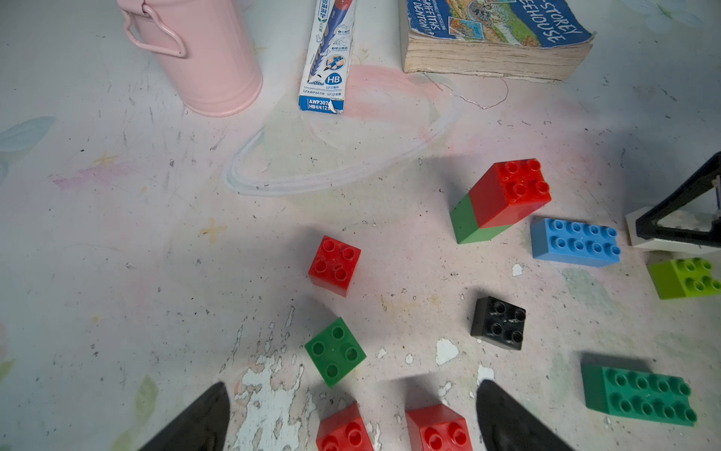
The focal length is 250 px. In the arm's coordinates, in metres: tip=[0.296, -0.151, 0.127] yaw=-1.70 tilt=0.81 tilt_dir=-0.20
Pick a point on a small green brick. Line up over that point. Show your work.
Small green brick: pixel (334, 351)
Spot straight below the gripper: (344, 363)
Error right in the image ≈ -0.006 m
Error up in the image ≈ 0.007 m
Image right, in the arm's axes = (cos(yaw), sin(yaw)) = (cos(-1.70), sin(-1.70)) = (-0.129, -0.992)
Image up, in the arm's axes = (-sin(yaw), cos(yaw)) = (0.992, -0.129)
Move = error right × image right + error up × image up = -0.006 × (-0.129, -0.992) + 0.007 × (0.992, -0.129) = (0.008, 0.005) m
Target = tip + move = (0.296, -0.151) + (0.008, 0.005) = (0.304, -0.146) m
Length of the move = √(0.008² + 0.005²) = 0.009 m
Already lined up (within 0.02 m)? 0.009 < 0.02, so yes
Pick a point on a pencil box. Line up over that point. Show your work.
Pencil box: pixel (328, 58)
Spot straight below the gripper: (344, 363)
Error right in the image ≈ -0.021 m
Error up in the image ≈ 0.293 m
Image right, in the arm's axes = (cos(yaw), sin(yaw)) = (cos(-1.70), sin(-1.70)) = (-0.129, -0.992)
Image up, in the arm's axes = (-sin(yaw), cos(yaw)) = (0.992, -0.129)
Move = error right × image right + error up × image up = -0.021 × (-0.129, -0.992) + 0.293 × (0.992, -0.129) = (0.293, -0.017) m
Target = tip + move = (0.296, -0.151) + (0.293, -0.017) = (0.589, -0.168) m
Length of the move = √(0.293² + (-0.017)²) = 0.293 m
Already lined up (within 0.02 m)? 0.293 ≥ 0.02, so no
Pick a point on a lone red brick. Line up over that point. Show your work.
Lone red brick: pixel (334, 265)
Spot straight below the gripper: (344, 363)
Error right in the image ≈ -0.008 m
Error up in the image ≈ 0.062 m
Image right, in the arm's axes = (cos(yaw), sin(yaw)) = (cos(-1.70), sin(-1.70)) = (-0.129, -0.992)
Image up, in the arm's axes = (-sin(yaw), cos(yaw)) = (0.992, -0.129)
Move = error right × image right + error up × image up = -0.008 × (-0.129, -0.992) + 0.062 × (0.992, -0.129) = (0.063, 0.000) m
Target = tip + move = (0.296, -0.151) + (0.063, 0.000) = (0.359, -0.151) m
Length of the move = √(0.063² + 0.000²) = 0.063 m
Already lined up (within 0.02 m)? 0.063 ≥ 0.02, so no
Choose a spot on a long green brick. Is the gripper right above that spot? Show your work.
Long green brick: pixel (639, 394)
Spot straight below the gripper: (344, 363)
Error right in the image ≈ 0.227 m
Error up in the image ≈ -0.022 m
Image right, in the arm's axes = (cos(yaw), sin(yaw)) = (cos(-1.70), sin(-1.70)) = (-0.129, -0.992)
Image up, in the arm's axes = (-sin(yaw), cos(yaw)) = (0.992, -0.129)
Move = error right × image right + error up × image up = 0.227 × (-0.129, -0.992) + (-0.022) × (0.992, -0.129) = (-0.051, -0.222) m
Target = tip + move = (0.296, -0.151) + (-0.051, -0.222) = (0.245, -0.373) m
Length of the move = √((-0.051)² + (-0.222)²) = 0.228 m
Lined up (within 0.02 m)? 0.228 ≥ 0.02, so no
